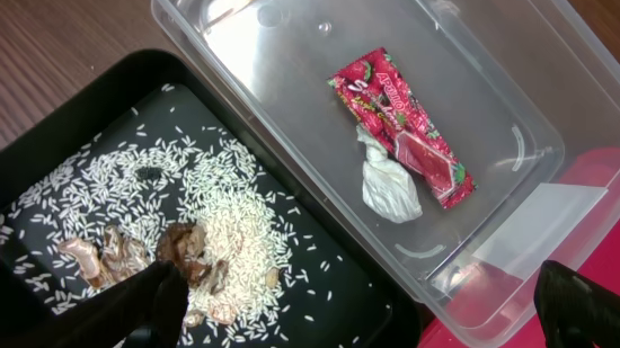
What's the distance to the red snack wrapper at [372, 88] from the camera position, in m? 0.280 m
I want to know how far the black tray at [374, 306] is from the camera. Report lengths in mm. 278 mm
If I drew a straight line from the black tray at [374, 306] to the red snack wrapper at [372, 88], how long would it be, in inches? 6.6 in
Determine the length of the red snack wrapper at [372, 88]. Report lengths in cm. 13.4 cm
